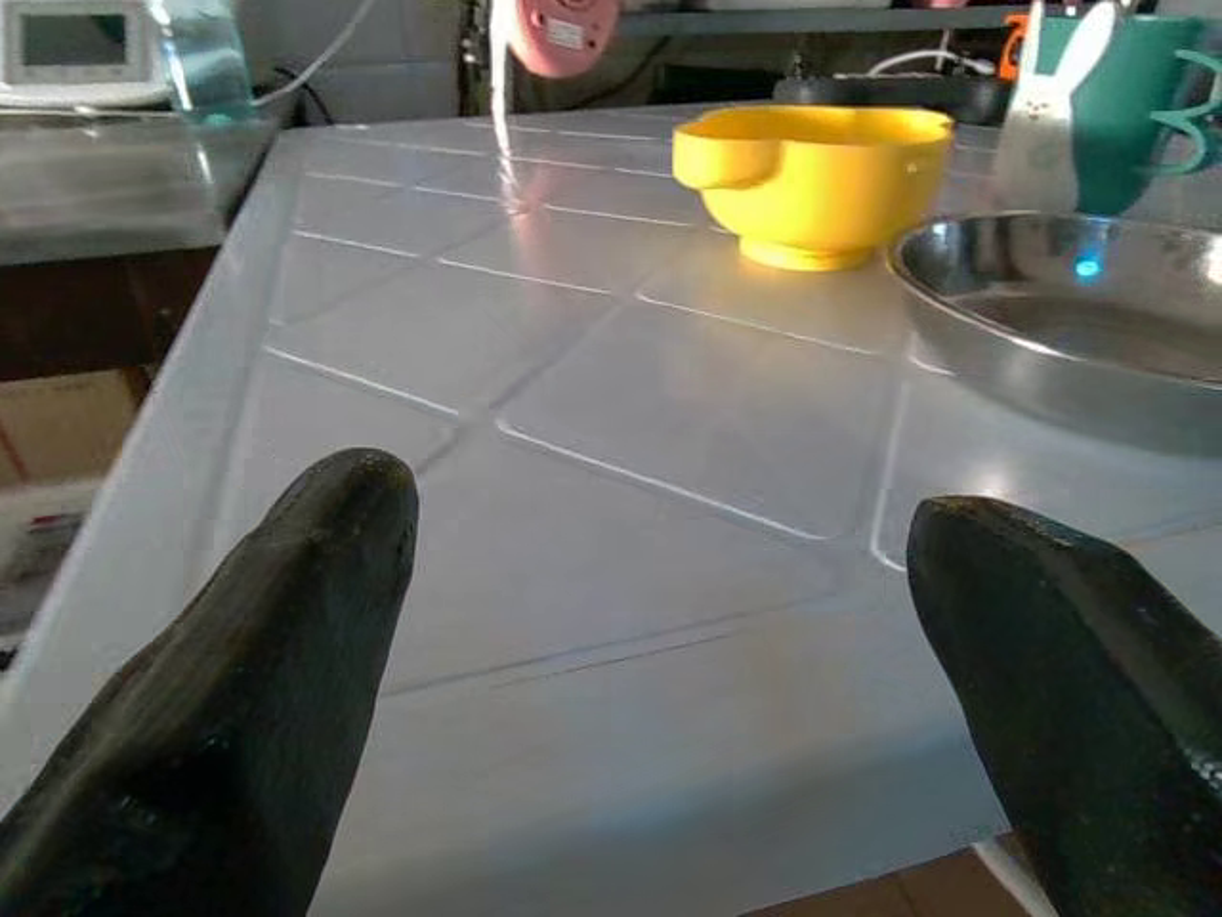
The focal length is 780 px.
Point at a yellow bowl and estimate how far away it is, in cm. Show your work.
Position in the image: (816, 186)
Endpoints: (684, 184), (936, 192)
Span in the image = sqrt((936 - 684)**2 + (192 - 184)**2) = 252 px
True span ~ 10.3 cm
Depth = focal length * true span / span in the image = 780 * 10.3 / 252 = 31.9 cm
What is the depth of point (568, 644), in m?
0.147
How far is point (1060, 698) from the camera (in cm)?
7.0
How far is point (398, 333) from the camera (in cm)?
27.9
